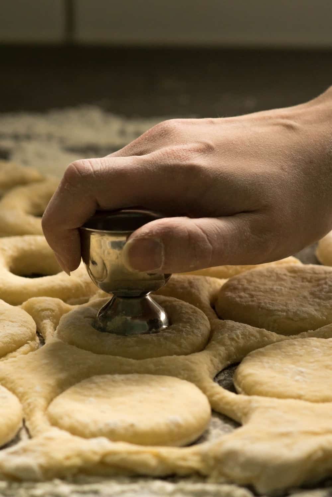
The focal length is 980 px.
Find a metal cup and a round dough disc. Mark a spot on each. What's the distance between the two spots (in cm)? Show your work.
Metal cup: pixel (120, 278), depth ≈ 48.8 cm
Round dough disc: pixel (133, 410), depth ≈ 43.7 cm
Gap across the image ≈ 5.8 cm
Depth gap = 48.8 − 43.7 = 5.1 cm
Distance = √(gap across the image² + depth gap²) = √(5.8² + 5.1²) = 7.7 cm
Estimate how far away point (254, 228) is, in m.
0.49
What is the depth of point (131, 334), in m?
0.50
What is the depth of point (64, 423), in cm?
43.1
